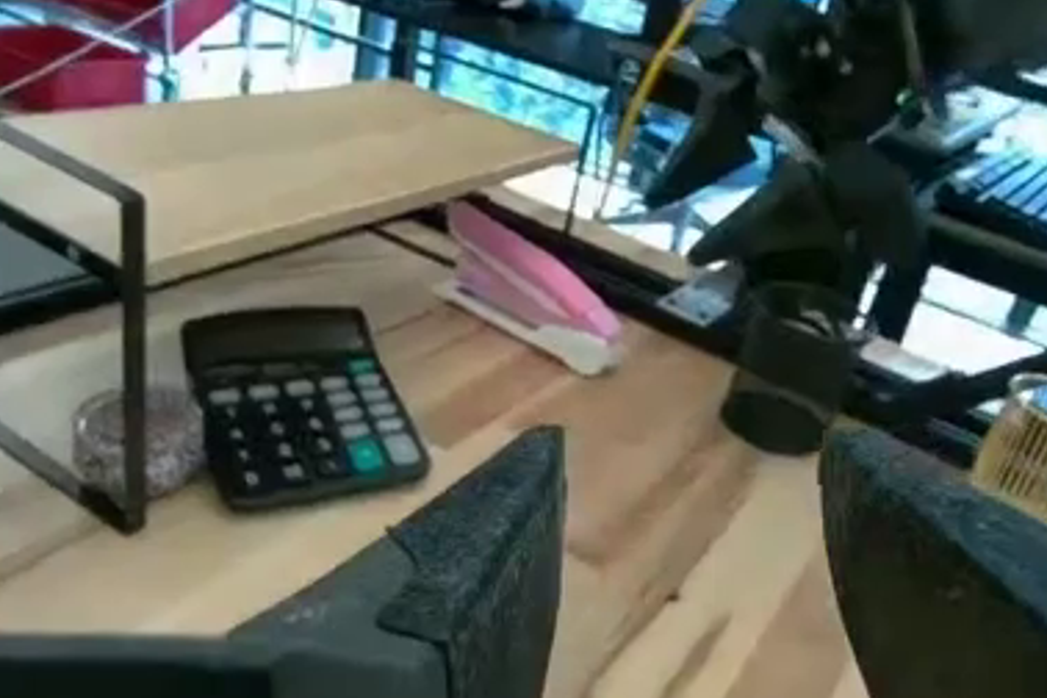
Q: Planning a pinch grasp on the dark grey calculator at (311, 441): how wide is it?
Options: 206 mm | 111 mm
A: 111 mm
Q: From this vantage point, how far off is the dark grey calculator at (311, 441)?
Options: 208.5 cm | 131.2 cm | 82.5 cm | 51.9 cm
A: 51.9 cm
